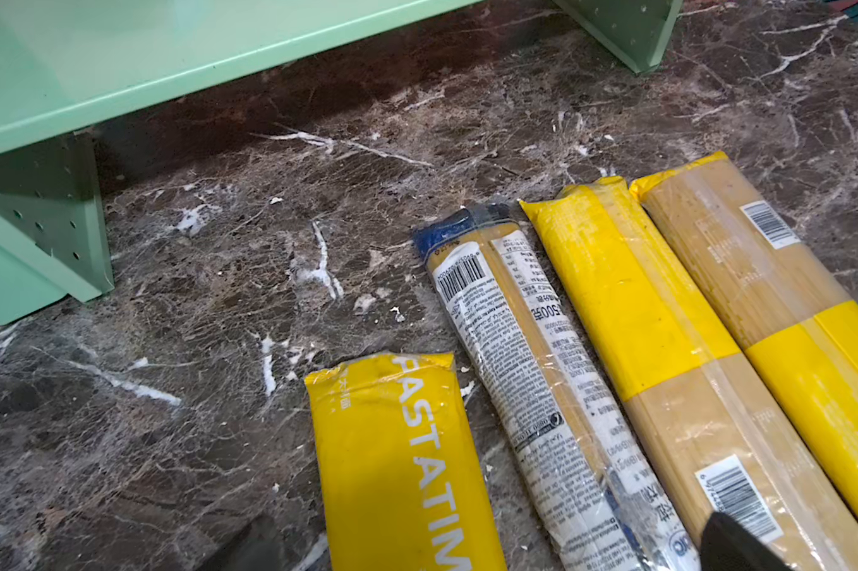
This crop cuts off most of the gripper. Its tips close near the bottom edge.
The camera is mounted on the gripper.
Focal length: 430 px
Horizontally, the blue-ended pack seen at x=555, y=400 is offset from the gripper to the right.
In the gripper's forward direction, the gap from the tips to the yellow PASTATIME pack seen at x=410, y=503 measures 8 cm.
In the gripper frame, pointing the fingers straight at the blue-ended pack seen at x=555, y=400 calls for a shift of 4 cm right and 7 cm down.
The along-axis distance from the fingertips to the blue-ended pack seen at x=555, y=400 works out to 12 cm.
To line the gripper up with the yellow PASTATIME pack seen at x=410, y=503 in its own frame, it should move 4 cm left and 10 cm down.
